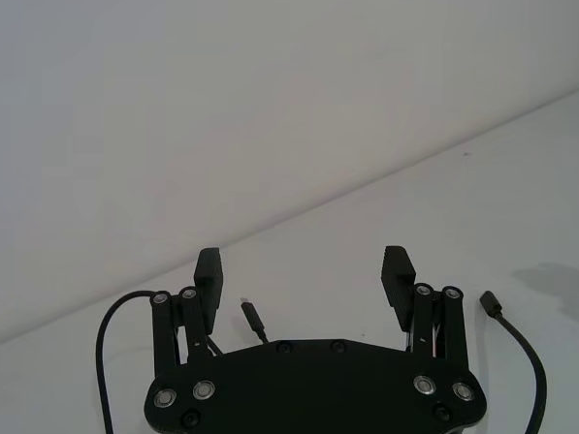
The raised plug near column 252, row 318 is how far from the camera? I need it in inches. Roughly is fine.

15 inches

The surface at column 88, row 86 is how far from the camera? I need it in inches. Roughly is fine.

15 inches

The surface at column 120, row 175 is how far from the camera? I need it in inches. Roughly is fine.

16 inches

